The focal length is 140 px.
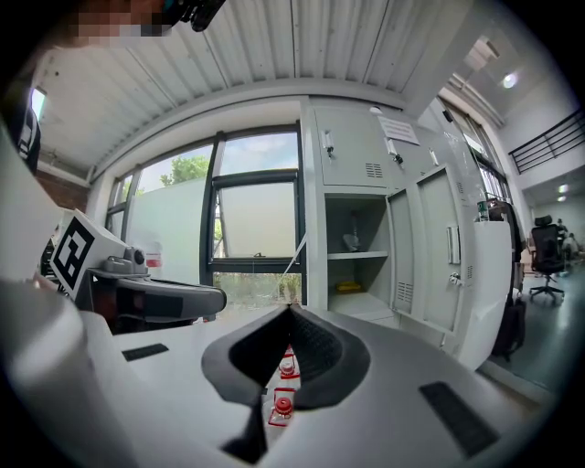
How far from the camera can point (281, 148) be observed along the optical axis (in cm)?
133.3

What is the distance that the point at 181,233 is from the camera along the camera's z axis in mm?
1302

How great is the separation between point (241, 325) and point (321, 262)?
0.38m

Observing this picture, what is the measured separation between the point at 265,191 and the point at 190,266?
1.13 metres

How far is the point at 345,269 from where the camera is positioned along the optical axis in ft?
2.63

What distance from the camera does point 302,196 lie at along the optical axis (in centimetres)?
115.0

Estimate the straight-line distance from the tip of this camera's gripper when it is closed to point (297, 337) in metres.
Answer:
0.03

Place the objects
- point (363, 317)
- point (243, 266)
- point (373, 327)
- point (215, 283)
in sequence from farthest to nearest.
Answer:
point (215, 283) → point (243, 266) → point (363, 317) → point (373, 327)

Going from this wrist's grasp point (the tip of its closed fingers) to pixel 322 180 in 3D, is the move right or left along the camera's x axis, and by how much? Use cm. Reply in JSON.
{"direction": "right", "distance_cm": 11.4}

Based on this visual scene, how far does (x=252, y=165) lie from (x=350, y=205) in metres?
1.18

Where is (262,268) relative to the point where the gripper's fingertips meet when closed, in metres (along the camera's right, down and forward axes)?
(-0.235, 0.218, 1.020)

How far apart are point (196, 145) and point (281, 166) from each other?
1.21m

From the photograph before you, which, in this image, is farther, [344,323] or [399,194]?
[399,194]

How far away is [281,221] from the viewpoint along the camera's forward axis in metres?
1.31

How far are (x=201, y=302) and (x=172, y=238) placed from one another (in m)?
1.77

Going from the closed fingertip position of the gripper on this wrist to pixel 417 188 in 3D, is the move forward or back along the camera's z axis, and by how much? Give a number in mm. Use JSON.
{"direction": "forward", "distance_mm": 201}

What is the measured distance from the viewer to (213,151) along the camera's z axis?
4.110ft

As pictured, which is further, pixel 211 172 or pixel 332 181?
pixel 211 172

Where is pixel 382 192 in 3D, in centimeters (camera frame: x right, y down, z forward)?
(33.4, -16.1, 44.2)

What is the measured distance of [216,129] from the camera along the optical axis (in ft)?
4.11

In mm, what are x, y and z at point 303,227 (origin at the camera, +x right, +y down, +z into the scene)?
(100, -72, 1118)

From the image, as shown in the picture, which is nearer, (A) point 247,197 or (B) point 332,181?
(B) point 332,181

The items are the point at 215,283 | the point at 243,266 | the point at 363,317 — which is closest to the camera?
the point at 363,317

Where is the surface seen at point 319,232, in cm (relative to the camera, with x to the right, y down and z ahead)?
(9.0, -1.1, 43.9)

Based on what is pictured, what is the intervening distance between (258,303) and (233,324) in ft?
4.54

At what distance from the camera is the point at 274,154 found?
1331mm

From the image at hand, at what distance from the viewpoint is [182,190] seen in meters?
1.35
